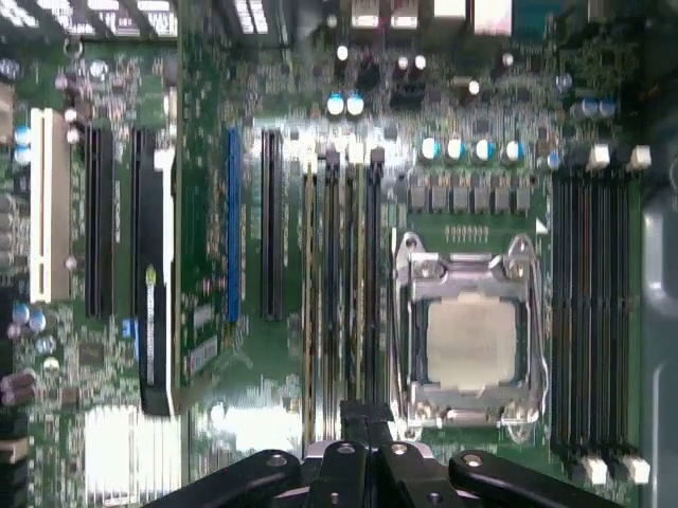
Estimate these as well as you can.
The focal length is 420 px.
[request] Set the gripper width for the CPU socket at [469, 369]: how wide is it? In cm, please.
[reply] Probably around 7.4 centimeters.
